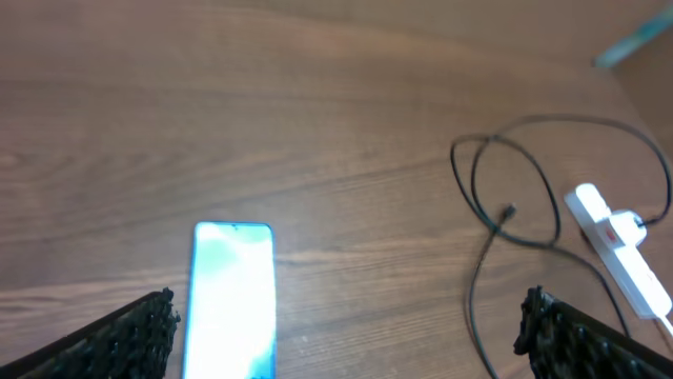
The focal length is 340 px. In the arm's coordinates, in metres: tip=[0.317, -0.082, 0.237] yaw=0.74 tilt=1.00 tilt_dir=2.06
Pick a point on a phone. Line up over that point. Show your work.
Phone: pixel (229, 338)
Going straight down, the gripper lands at: (234, 351)
Gap right in the picture ≈ -0.005 m
Gap up in the picture ≈ 0.010 m
Picture right, in the arm's axes = (cos(yaw), sin(yaw)) = (cos(0.74), sin(0.74)) = (0.738, 0.674)
Picture up, in the arm's axes = (-sin(yaw), cos(yaw)) = (-0.674, 0.738)
Move = gap right × picture right + gap up × picture up = -0.005 × (0.738, 0.674) + 0.010 × (-0.674, 0.738) = (-0.010, 0.004) m
Target = tip + move = (0.317, -0.082) + (-0.010, 0.004) = (0.307, -0.078) m
Distance to move = √((-0.010)² + 0.004²) = 0.011 m
Already lined up (within 0.02 m)? 0.011 < 0.02, so yes
